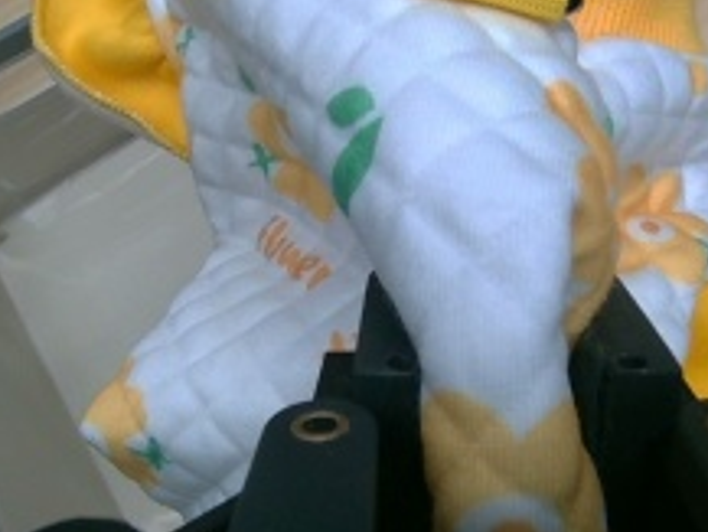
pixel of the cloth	458,194
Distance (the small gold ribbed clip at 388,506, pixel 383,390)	No small gold ribbed clip in this image
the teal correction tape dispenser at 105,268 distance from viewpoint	Not found
